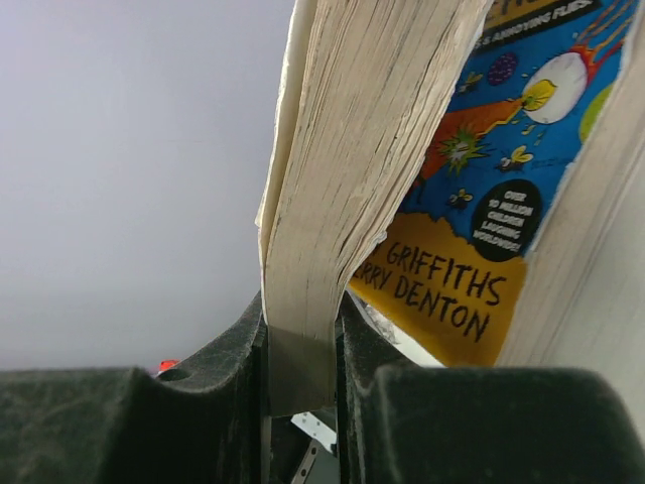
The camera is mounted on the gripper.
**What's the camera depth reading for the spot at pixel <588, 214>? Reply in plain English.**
Roughly 131 mm from the viewpoint.

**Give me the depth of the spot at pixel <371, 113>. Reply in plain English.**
Close to 97 mm.

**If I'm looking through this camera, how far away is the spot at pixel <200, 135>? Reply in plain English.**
545 mm from the camera.

